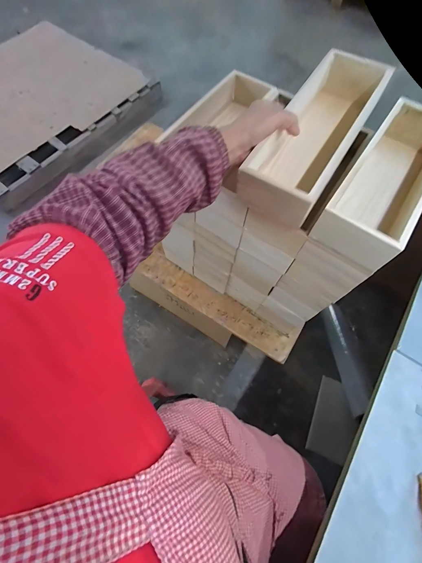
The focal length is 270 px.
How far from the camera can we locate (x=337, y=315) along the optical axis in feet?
3.561

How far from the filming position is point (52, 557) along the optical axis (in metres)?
0.122

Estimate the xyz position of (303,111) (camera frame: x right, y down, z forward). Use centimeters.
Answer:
(15.3, -28.1, 44.4)

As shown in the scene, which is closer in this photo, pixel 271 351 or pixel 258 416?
pixel 271 351

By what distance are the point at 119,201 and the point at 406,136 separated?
0.495 meters

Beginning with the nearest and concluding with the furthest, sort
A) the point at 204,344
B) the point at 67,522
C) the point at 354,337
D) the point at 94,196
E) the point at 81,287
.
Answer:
the point at 67,522 → the point at 81,287 → the point at 94,196 → the point at 354,337 → the point at 204,344

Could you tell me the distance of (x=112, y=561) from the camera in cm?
14.1

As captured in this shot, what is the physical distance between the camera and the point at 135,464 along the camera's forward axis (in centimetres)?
18.5

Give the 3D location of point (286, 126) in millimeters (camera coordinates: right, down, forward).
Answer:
(100, -206, 356)

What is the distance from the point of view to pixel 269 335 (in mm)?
711

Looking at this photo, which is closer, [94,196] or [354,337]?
[94,196]

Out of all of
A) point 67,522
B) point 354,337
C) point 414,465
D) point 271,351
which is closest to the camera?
point 67,522

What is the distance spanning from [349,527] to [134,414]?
37.0 centimetres

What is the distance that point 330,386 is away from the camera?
944 mm

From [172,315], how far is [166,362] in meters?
0.202

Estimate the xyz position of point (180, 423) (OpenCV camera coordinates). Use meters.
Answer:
(-0.047, 0.219, 0.414)

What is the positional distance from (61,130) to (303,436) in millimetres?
1893

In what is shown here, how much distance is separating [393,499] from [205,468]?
26.8 cm

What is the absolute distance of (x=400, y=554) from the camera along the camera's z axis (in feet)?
1.165

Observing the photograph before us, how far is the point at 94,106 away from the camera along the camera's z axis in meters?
1.577

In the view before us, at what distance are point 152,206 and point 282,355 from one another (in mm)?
536

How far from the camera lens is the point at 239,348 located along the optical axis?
1138 millimetres

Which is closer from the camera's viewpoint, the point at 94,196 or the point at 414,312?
the point at 94,196
